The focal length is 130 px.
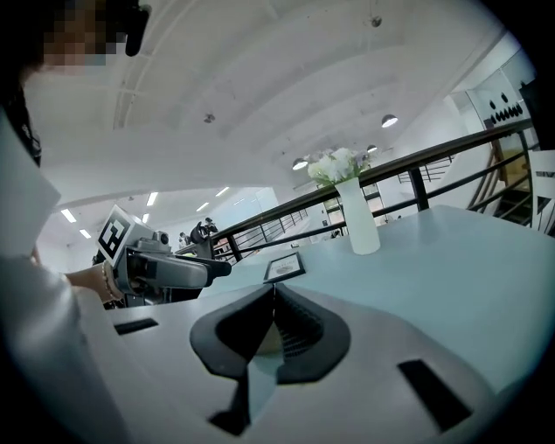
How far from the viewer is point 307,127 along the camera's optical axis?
3644 mm

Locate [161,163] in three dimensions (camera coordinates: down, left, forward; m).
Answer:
(-1.130, 2.250, 1.925)

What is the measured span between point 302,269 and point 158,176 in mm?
2983

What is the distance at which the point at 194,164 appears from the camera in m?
2.588

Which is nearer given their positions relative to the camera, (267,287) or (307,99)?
(267,287)

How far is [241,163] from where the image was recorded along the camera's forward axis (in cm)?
380.2

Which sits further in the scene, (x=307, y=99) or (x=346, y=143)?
(x=346, y=143)

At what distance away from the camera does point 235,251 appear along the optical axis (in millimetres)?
1171

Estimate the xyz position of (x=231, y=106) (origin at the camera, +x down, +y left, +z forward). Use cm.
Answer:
(-249.1, 100.1, 219.5)

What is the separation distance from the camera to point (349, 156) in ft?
1.009

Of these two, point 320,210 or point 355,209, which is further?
point 320,210

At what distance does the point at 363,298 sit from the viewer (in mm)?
219

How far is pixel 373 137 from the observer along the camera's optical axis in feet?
12.342

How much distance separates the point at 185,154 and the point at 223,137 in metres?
1.132

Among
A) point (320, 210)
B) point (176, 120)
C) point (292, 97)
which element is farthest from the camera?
point (320, 210)

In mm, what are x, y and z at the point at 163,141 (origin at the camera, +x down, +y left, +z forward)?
(-1578, 2238, 1854)

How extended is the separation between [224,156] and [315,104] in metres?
2.960

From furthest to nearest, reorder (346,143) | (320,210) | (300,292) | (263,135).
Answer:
(320,210) → (346,143) → (263,135) → (300,292)

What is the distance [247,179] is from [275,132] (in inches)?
68.73

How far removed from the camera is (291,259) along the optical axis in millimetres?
568

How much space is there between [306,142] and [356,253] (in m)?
4.917

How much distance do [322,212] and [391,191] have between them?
10.766 feet

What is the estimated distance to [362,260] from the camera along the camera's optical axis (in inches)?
13.77
